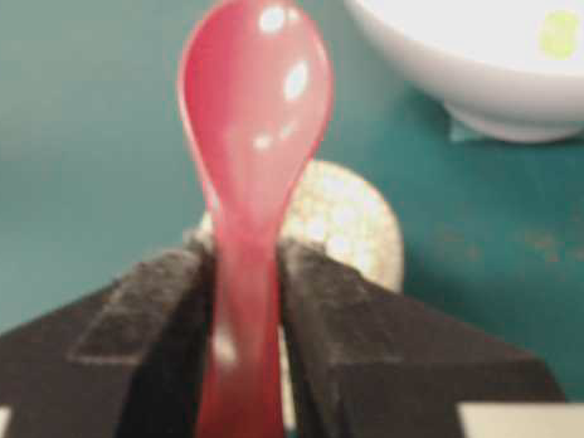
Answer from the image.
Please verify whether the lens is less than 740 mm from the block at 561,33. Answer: yep
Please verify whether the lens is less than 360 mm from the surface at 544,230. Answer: yep
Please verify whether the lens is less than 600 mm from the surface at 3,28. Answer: yep
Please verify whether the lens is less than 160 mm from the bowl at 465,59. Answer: nope
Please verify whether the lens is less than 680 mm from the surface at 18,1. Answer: yep
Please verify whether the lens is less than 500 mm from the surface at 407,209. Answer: yep
